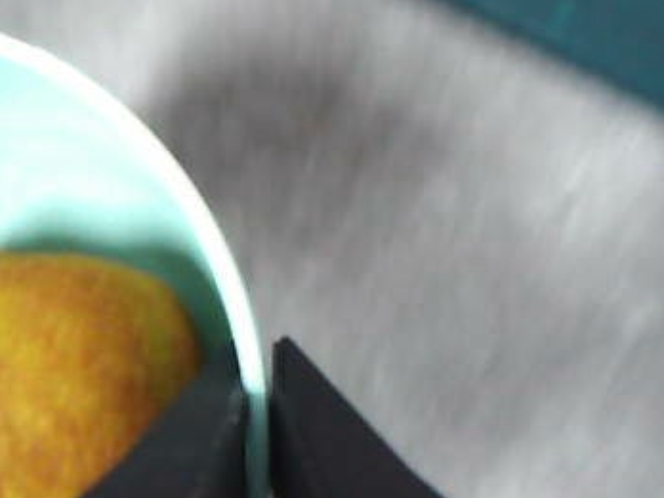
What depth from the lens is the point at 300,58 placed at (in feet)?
0.67

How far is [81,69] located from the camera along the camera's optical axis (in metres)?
0.22

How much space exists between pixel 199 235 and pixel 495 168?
10.5 cm

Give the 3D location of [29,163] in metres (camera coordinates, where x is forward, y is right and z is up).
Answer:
(0.143, -0.052, 0.014)

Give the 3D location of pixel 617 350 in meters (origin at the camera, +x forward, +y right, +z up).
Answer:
(0.184, 0.057, -0.020)

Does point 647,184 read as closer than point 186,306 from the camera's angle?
No

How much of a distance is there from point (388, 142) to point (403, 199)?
0.01m

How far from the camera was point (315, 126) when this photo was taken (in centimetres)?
20.1

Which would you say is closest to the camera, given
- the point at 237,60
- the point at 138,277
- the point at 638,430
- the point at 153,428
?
the point at 153,428

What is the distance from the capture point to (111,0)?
216mm

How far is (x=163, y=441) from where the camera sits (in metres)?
0.09

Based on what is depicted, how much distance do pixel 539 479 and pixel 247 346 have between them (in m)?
0.10

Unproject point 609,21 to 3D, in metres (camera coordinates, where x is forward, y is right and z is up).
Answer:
(0.186, 0.059, 0.049)

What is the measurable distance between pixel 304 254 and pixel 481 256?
39 millimetres

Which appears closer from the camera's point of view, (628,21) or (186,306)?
(186,306)

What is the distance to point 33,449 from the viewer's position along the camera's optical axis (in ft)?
0.34

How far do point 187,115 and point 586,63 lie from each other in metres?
0.09

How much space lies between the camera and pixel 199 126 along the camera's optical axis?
208mm

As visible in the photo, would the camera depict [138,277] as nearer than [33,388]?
No

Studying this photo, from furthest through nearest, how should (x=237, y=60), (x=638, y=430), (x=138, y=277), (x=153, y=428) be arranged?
(x=237, y=60) → (x=638, y=430) → (x=138, y=277) → (x=153, y=428)

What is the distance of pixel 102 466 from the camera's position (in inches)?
4.17

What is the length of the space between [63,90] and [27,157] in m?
0.03

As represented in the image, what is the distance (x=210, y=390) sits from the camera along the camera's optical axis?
10.7 cm
